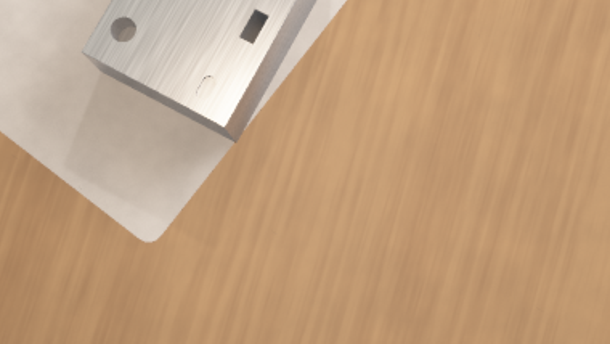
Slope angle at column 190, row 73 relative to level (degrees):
0
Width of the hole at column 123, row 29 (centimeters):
1.9
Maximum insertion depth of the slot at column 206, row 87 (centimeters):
0.3
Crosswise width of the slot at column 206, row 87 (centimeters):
1.1
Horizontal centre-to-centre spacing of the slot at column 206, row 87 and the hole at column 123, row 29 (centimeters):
7.7
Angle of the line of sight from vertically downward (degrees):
10
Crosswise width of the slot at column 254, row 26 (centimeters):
1.2
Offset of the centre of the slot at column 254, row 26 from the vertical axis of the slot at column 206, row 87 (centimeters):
5.8
